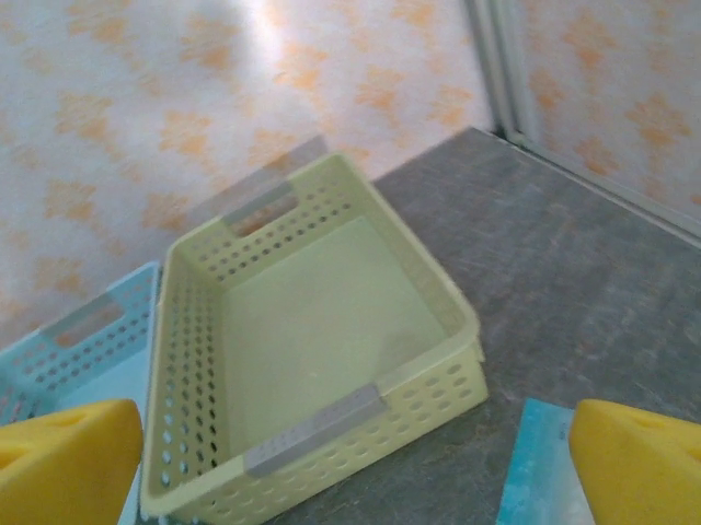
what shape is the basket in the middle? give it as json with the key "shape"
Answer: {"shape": "rectangular"}
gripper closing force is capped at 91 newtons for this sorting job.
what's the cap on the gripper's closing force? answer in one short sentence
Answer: the closing force is capped at 91 newtons.
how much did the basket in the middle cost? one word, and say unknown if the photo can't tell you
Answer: unknown
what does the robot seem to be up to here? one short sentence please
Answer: it looks like it's getting ready to pick up an item and put it in a basket.
Order point <91, 433> and the green basket at pixel <433, 275> by distance to the camera: which is closest?
Answer: That would be point <91, 433>.
